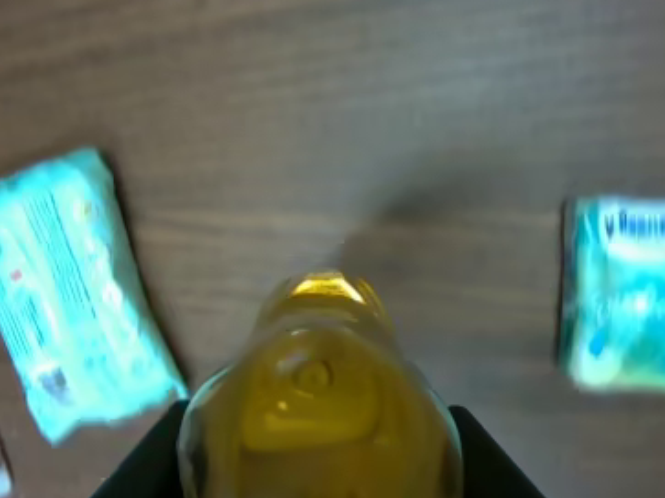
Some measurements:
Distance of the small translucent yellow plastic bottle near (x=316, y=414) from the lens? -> About 0.075 metres from the camera.
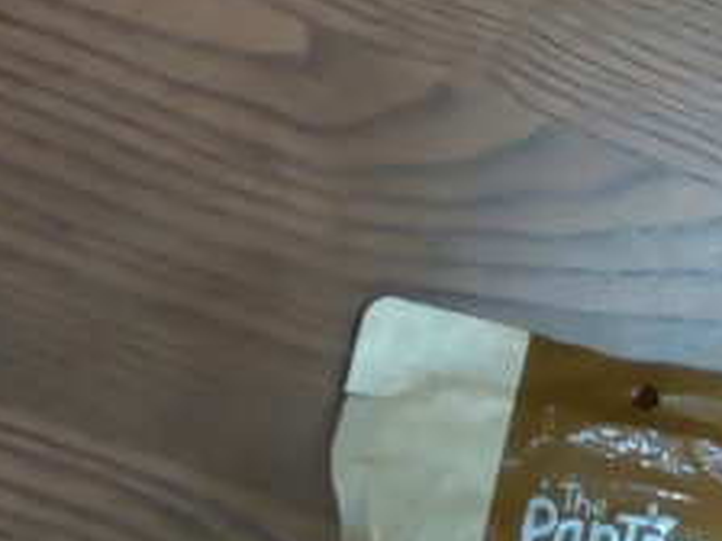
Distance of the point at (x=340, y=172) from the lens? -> About 0.296 metres from the camera.
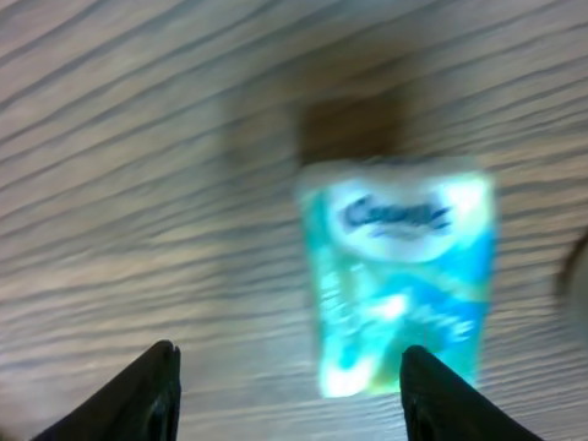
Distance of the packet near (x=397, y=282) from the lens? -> About 0.109 metres from the camera.
